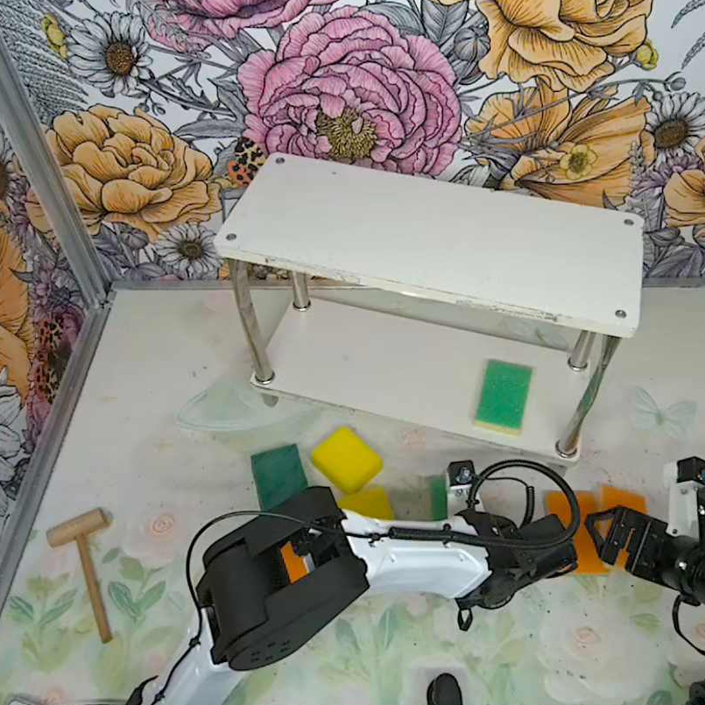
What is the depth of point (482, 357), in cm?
105.2
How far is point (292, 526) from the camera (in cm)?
52.1
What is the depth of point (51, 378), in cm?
112.2
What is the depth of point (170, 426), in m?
1.049
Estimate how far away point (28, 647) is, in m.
0.831
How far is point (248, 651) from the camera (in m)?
0.488
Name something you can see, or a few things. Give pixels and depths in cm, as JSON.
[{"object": "small wooden mallet", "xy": [62, 531], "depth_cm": 91.0}, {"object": "black stapler", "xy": [445, 695], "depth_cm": 76.4}]
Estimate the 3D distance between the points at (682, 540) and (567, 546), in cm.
12.7
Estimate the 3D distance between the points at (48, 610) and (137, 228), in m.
0.647
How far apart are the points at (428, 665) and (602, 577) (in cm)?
26.0
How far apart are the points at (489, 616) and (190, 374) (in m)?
0.614
